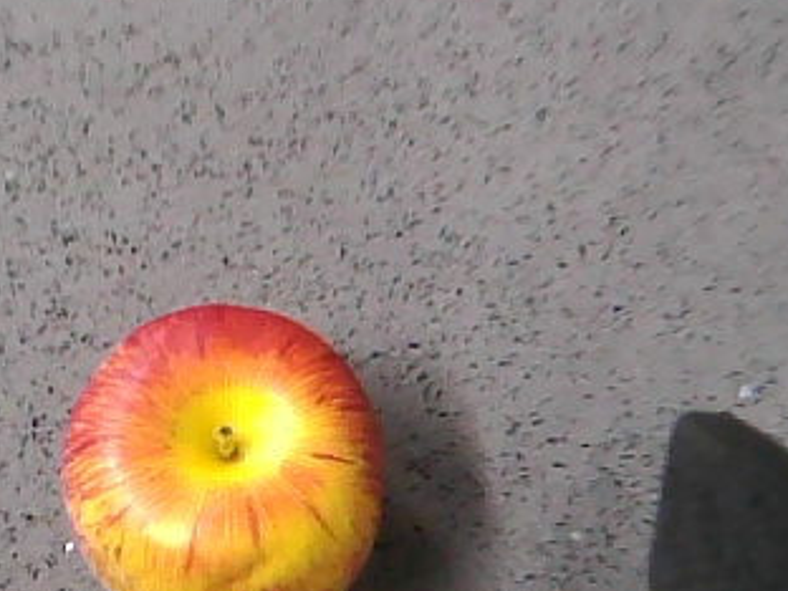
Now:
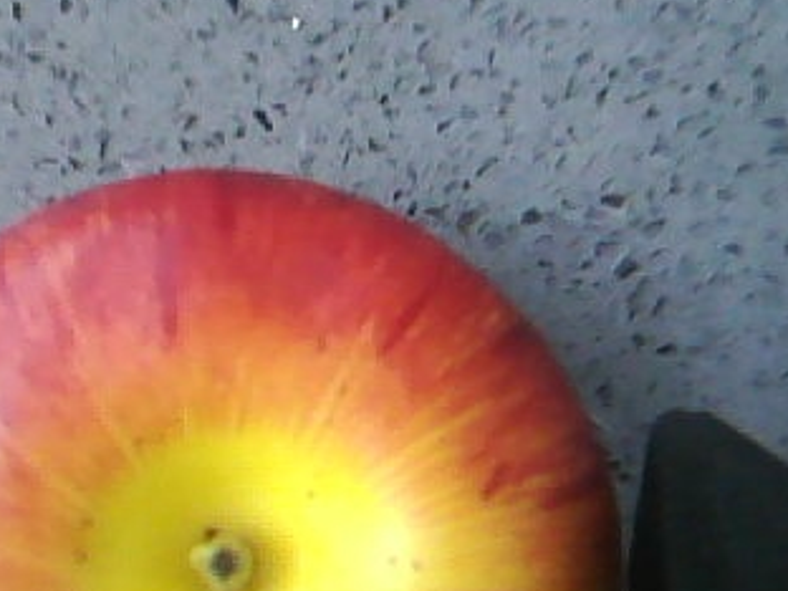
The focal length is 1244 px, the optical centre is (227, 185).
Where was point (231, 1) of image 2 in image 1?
[224, 261]
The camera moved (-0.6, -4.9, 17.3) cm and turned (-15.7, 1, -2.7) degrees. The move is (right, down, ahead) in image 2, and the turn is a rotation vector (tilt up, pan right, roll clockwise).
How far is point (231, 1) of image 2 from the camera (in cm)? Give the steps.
In image 1: (224, 261)
Lens distortion: small
With the camera's turn undone = (224, 261) rotated by (15.7, -1, 2.7) degrees = (206, -85)
Disparity in y = -85 - 1 = -86 px
Pixels from centre = -85 - 185 = -270 px
Depth = (focal length * move down - pixels from centre * move ahead) / disparity = (1244 * (-4.9) - (-270) * 17.3) / (-86) = (-6095.6 - (-4671)) / (-86) = -1424.6 / (-86) = 16.6 cm
